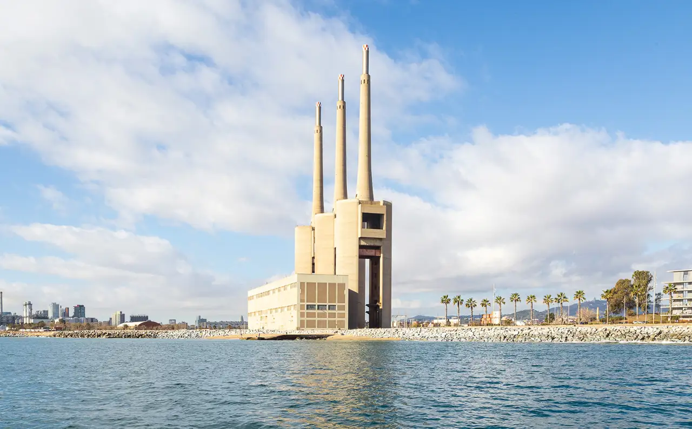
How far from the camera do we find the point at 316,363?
60562 mm

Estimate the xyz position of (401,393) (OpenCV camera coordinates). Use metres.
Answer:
(3.50, 11.31, 38.69)

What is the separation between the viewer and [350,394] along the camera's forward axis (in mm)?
38000

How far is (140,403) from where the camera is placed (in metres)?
35.7

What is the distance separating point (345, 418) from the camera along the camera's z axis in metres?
30.0

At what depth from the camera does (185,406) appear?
34406 millimetres

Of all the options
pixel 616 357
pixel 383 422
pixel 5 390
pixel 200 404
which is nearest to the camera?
pixel 383 422

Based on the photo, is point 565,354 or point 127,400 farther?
point 565,354

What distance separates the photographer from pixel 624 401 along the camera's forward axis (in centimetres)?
3519

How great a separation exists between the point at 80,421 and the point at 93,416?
1.33 m

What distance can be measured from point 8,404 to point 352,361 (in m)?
35.1

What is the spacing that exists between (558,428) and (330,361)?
3865cm

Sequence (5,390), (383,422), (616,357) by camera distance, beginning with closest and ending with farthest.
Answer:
(383,422)
(5,390)
(616,357)

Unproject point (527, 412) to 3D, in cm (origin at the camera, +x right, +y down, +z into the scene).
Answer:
(939, 1025, 3172)

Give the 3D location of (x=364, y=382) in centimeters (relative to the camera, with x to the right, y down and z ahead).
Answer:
(132, 1222, 4462)

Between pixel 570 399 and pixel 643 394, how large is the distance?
5.61 metres

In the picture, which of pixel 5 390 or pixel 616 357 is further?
pixel 616 357

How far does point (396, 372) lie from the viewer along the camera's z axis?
51750 mm

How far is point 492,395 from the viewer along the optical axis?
38188 mm

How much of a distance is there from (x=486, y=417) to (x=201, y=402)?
16221mm

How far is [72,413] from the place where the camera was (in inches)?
1293

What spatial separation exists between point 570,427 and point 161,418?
19.5 metres

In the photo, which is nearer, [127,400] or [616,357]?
[127,400]
